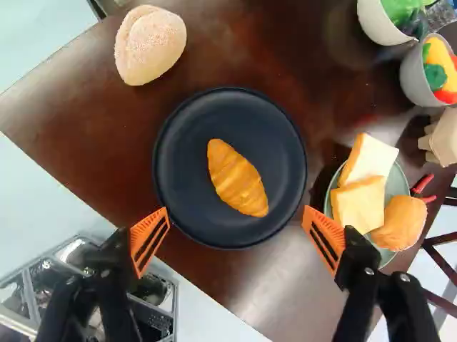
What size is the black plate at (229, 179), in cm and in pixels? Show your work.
Real span: about 25.1 cm
Endpoints: (229, 87), (229, 248)
Span in pixels = 248 - 87 = 161 px
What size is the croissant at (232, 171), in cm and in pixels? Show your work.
Real span: about 12.3 cm
Endpoints: (219, 139), (251, 215)
Span in pixels = sqrt((251 - 219)^2 + (215 - 139)^2) = 82 px
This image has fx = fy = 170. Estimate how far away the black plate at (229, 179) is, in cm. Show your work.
Distance from the camera = focal length * real span / span in pixels = 170 * 25.1 / 161 = 26.5 cm
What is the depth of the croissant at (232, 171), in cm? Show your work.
Distance from the camera = focal length * real span / span in pixels = 170 * 12.3 / 82 = 25.5 cm
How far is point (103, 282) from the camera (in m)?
0.098
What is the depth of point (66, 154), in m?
0.217
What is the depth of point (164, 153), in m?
0.243
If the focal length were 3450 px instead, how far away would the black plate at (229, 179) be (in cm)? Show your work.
Distance from the camera = focal length * real span / span in pixels = 3450 * 25.1 / 161 = 537.9 cm
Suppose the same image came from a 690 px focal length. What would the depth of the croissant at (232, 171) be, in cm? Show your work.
Distance from the camera = focal length * real span / span in pixels = 690 * 12.3 / 82 = 103.5 cm
